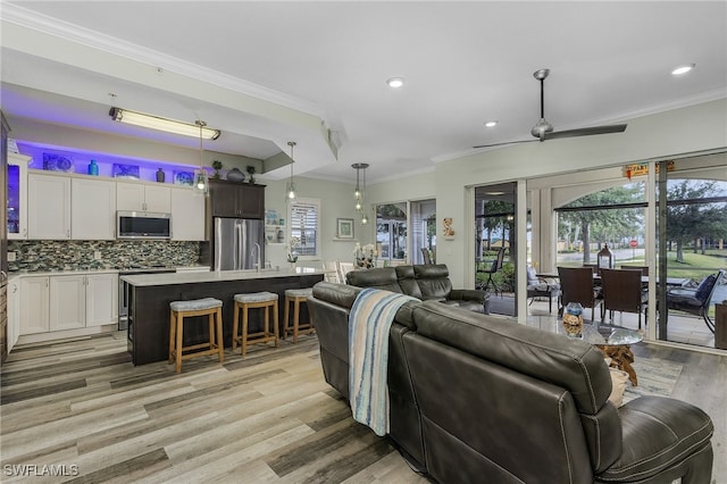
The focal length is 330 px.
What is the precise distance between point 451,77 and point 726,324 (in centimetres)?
421

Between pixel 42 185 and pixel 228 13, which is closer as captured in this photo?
pixel 228 13

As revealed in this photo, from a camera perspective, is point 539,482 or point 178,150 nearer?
point 539,482

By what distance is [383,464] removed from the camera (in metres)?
2.00

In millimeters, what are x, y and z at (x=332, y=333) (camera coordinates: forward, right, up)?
(2551, -239, -700)

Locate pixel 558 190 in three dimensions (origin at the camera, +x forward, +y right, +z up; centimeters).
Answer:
(692, 405, 107)

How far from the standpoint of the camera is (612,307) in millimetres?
4770

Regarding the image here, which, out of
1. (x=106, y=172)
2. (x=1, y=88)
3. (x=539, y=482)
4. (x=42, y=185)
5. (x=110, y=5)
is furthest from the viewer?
(x=106, y=172)

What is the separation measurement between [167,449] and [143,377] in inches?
56.2

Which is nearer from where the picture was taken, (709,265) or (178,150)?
(709,265)

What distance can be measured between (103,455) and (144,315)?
1811 millimetres

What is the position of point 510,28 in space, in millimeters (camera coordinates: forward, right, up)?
(2611, 1153, 1669)

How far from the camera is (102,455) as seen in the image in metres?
2.07

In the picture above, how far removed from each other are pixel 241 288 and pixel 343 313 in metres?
2.50

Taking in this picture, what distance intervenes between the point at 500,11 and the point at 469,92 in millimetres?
1325

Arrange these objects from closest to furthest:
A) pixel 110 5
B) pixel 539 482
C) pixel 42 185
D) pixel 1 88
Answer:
pixel 539 482 < pixel 110 5 < pixel 1 88 < pixel 42 185

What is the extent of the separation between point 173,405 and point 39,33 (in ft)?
9.93

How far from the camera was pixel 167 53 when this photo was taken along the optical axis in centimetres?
293

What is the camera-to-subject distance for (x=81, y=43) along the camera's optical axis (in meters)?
2.65

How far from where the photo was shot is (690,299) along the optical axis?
412 cm

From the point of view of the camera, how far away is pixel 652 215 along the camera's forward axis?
436 cm

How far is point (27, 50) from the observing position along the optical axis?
2.46 m

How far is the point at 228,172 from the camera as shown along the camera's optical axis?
6.09 m
